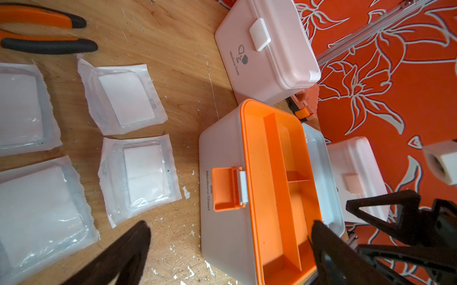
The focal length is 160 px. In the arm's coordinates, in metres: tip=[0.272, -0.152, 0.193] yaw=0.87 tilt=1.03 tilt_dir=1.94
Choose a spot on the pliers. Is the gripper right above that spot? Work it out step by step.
Pliers: pixel (65, 45)
Where the gripper would land: (151, 216)
Offset right in the image ≈ -0.137 m
Offset up in the image ≈ 0.186 m
Image right, in the arm's axes = (cos(yaw), sin(yaw)) = (cos(0.87), sin(0.87)) = (0.645, 0.764)
Image up, in the arm's axes = (-sin(yaw), cos(yaw)) = (-0.764, 0.645)
Move = offset right · image right + offset up · image up = -0.137 · (0.645, 0.764) + 0.186 · (-0.764, 0.645) = (-0.230, 0.015) m
New position = tip + move = (0.272, -0.152) + (-0.230, 0.015) = (0.042, -0.137) m
Distance to move = √((-0.230)² + 0.015²) = 0.230 m
Lined up (within 0.02 m)? 0.230 ≥ 0.02, so no
